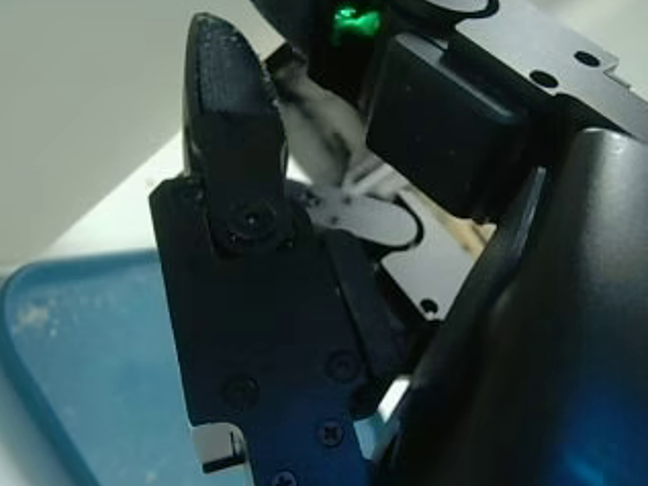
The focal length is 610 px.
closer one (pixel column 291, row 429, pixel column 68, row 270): Pixel column 291, row 429.
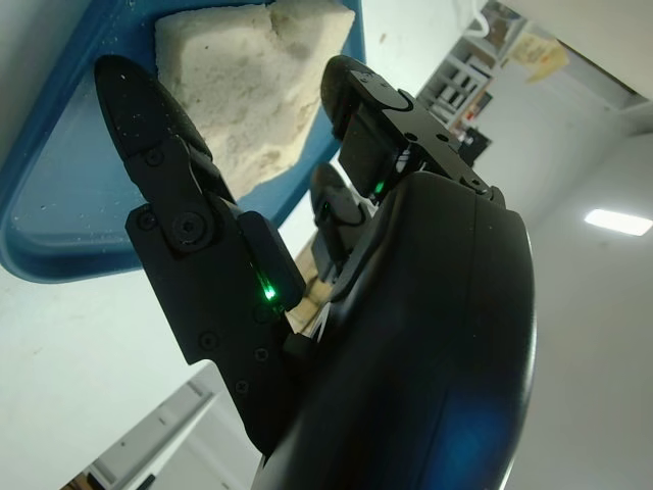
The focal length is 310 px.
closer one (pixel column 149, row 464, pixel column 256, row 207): Pixel column 256, row 207.
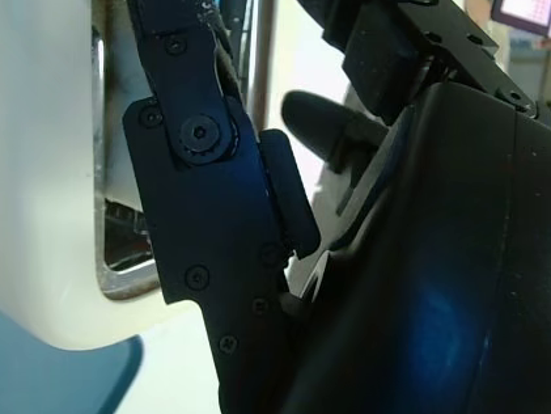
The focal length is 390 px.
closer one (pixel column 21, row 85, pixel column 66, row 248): Pixel column 21, row 85.
